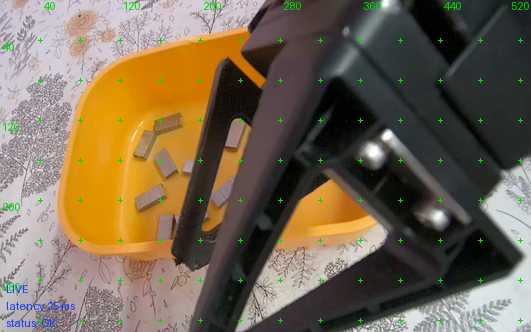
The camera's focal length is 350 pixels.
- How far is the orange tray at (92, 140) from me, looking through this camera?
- It's roughly 0.281 metres from the lens.
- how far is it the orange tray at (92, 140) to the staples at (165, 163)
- Around 0.063 metres.
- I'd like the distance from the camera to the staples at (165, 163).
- Roughly 0.304 metres.
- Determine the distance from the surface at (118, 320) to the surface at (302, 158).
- Around 0.255 metres, point to point.
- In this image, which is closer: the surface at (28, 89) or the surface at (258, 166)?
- Pretty sure it's the surface at (258, 166).
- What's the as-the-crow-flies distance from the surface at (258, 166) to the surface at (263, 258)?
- Looks like 0.020 metres.
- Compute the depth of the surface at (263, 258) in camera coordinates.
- It's about 0.077 metres away.
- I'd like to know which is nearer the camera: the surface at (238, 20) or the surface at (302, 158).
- That would be the surface at (302, 158).
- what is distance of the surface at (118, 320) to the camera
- Somewhere near 0.258 metres.
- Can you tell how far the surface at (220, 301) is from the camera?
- 0.082 metres, roughly.
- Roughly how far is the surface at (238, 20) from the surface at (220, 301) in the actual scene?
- Straight line: 0.348 metres.
